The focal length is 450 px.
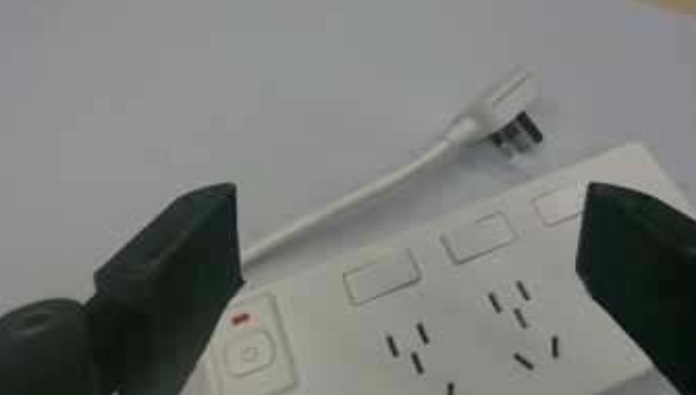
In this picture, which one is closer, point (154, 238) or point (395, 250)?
point (154, 238)

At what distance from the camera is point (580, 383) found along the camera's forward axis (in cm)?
16.3

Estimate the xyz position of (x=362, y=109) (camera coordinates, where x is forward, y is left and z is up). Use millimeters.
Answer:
(249, -8, 49)

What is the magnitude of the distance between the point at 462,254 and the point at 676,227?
0.11 metres

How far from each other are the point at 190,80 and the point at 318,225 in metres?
0.12

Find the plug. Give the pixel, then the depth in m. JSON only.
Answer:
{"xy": [507, 117], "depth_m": 0.205}

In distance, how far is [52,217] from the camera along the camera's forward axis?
0.774ft

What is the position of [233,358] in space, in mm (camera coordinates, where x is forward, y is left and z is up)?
(172, 42, -60)

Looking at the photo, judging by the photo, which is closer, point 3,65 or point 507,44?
point 507,44

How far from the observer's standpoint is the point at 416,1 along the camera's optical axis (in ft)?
0.93

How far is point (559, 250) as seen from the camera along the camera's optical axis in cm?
18.2

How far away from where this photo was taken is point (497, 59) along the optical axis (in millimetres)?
257

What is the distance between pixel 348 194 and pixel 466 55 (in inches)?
4.43

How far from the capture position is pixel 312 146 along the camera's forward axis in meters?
0.24

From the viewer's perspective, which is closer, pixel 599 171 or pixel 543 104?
pixel 599 171

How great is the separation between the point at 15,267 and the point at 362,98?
19.3cm

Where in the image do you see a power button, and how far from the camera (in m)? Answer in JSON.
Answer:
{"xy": [250, 354], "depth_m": 0.172}

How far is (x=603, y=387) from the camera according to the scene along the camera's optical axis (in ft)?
0.53

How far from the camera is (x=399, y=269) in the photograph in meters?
0.18
